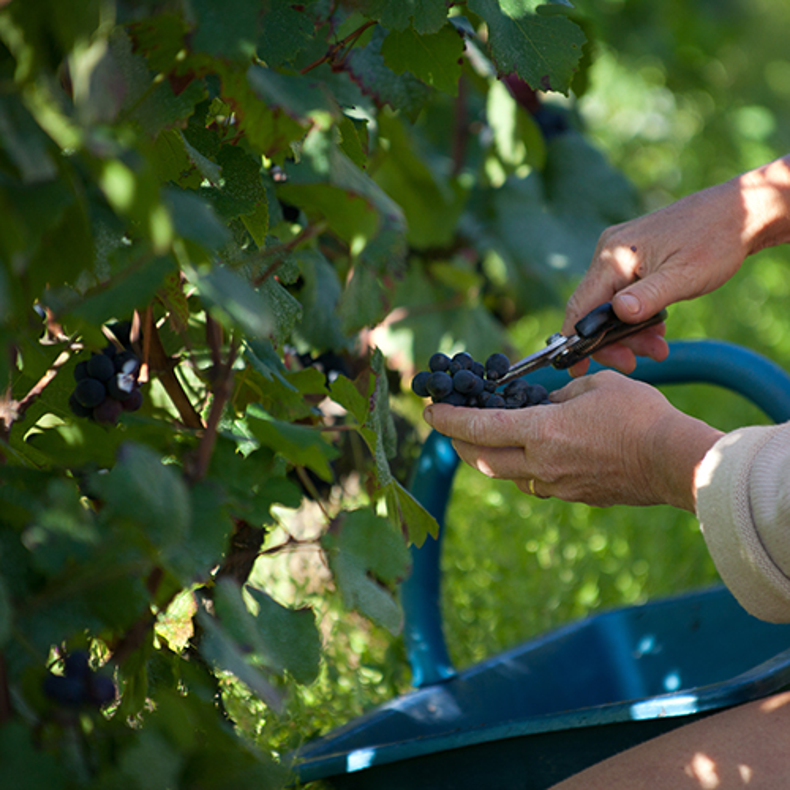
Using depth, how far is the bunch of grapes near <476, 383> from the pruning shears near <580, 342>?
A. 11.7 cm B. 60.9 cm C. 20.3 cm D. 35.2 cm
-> A.
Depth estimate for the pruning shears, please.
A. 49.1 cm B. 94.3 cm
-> B.
